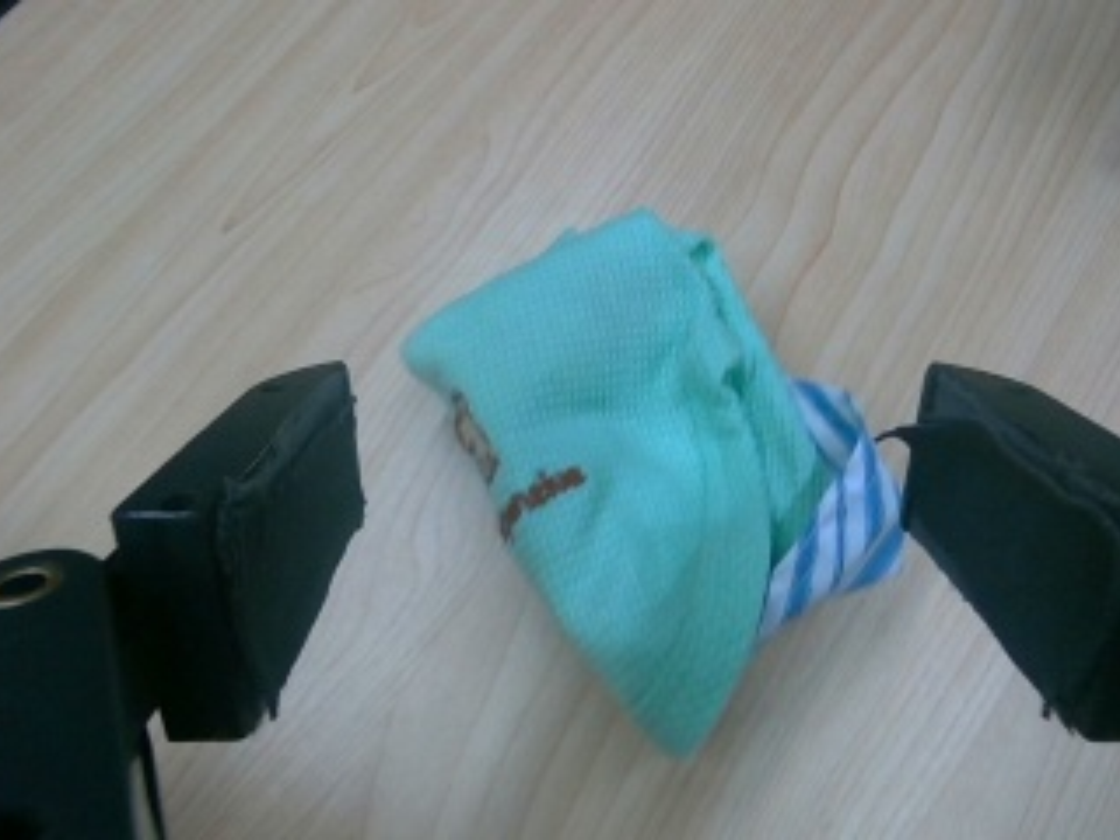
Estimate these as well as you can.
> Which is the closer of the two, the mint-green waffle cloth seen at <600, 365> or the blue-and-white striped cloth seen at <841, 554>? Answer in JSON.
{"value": "blue-and-white striped cloth"}
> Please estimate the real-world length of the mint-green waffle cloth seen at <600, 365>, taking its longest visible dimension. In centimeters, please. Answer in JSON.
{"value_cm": 11.2}
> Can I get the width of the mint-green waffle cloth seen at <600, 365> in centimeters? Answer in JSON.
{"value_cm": 7.8}
